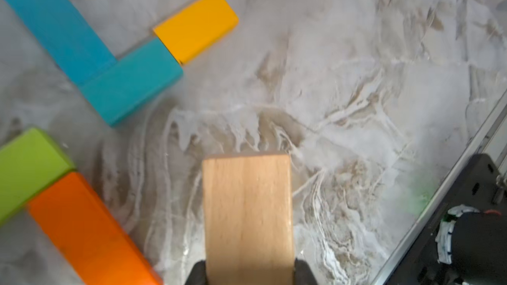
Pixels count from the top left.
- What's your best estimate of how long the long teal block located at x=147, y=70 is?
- around 2 in
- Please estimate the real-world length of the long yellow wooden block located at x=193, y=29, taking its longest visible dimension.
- around 2 in
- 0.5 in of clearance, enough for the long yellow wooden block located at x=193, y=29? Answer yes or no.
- no
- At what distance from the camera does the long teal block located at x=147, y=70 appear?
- around 7 in
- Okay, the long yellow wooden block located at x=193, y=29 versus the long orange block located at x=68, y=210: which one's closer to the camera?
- the long orange block
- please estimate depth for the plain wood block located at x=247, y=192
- around 3 in
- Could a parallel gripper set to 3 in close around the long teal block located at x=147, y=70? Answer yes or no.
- yes
